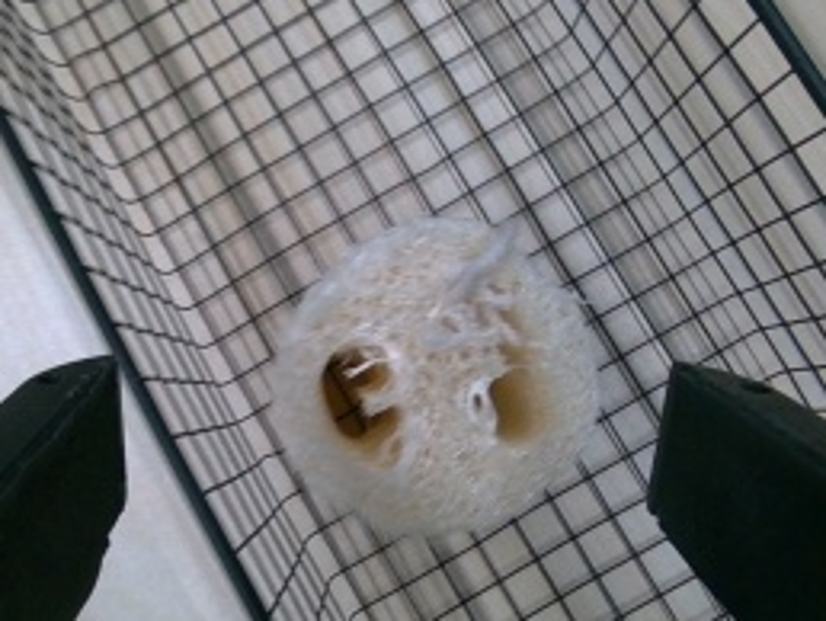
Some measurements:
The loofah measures 6.3 cm across.
